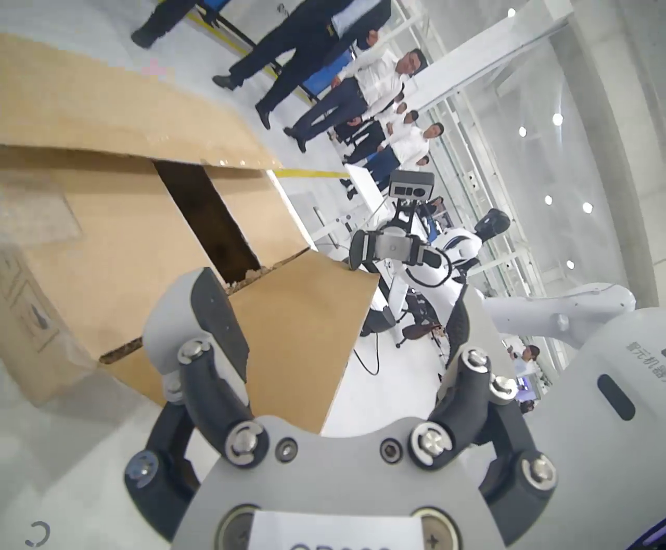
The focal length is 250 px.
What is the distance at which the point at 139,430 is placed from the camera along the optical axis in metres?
0.25

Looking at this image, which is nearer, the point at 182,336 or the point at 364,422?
the point at 182,336

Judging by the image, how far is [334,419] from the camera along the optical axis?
1643mm

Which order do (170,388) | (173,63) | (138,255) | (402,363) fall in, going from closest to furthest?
(170,388), (138,255), (173,63), (402,363)

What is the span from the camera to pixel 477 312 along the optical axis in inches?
4.01

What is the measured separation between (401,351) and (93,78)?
10.336 feet

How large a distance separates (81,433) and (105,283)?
187 mm

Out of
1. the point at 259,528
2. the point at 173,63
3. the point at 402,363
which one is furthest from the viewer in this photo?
the point at 402,363

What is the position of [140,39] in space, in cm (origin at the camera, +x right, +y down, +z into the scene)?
(-117.0, -139.7, 132.1)

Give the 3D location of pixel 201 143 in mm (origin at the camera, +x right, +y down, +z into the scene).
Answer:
(-141, -137, 250)

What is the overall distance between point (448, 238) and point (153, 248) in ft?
6.71

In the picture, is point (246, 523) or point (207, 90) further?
point (207, 90)

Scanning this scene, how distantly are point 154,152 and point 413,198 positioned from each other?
1.076 feet

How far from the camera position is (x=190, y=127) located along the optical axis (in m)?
0.25

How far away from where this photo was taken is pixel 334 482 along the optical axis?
5.3 centimetres

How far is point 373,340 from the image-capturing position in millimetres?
2509

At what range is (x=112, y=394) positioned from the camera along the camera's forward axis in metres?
0.24

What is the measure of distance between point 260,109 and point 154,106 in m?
2.54

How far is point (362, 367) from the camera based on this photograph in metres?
2.16

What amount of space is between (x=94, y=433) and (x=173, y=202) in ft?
0.76

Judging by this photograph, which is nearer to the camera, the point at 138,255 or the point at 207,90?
the point at 138,255

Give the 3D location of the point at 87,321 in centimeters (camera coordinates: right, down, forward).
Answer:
(-13.6, 2.5, 12.7)

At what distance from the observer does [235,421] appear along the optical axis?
2.47 inches
